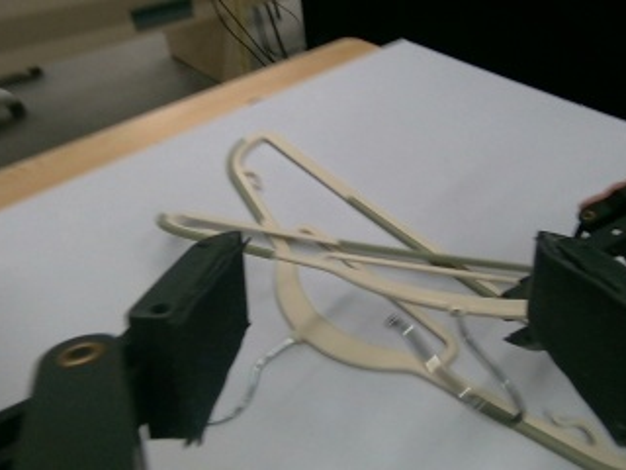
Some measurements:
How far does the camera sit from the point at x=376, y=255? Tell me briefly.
The camera depth at the point at x=376, y=255 is 321 mm.
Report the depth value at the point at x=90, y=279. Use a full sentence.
In camera coordinates, the point at x=90, y=279 has a depth of 312 mm.
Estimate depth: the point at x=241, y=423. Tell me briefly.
The point at x=241, y=423 is at a depth of 236 mm.
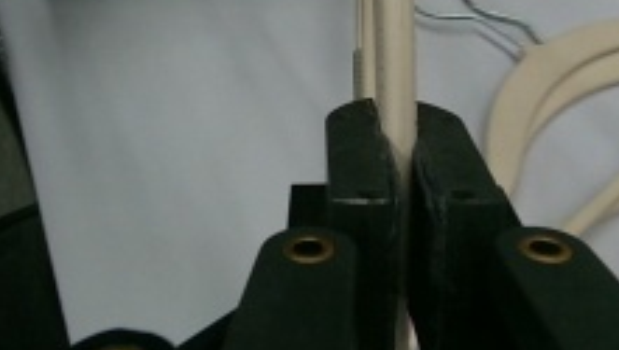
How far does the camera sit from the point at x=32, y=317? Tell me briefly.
The camera depth at the point at x=32, y=317 is 364 mm.
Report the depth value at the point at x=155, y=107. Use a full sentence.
In camera coordinates, the point at x=155, y=107 has a depth of 287 mm.
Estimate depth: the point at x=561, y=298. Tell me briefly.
The point at x=561, y=298 is at a depth of 63 mm.
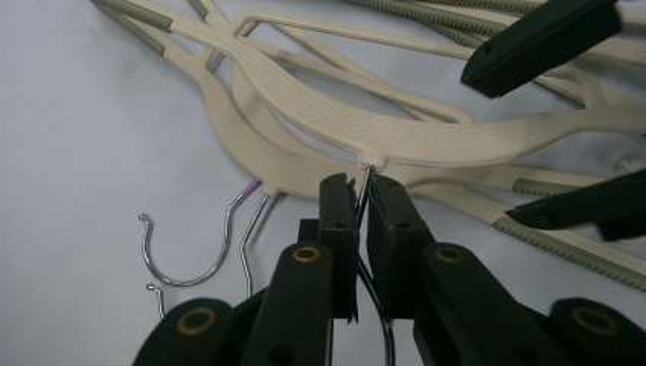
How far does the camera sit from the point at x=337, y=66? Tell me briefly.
The camera depth at the point at x=337, y=66 is 183 mm.
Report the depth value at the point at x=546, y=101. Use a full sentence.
In camera coordinates, the point at x=546, y=101 has a depth of 159 mm.
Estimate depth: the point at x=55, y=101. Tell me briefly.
The point at x=55, y=101 is at a depth of 208 mm.
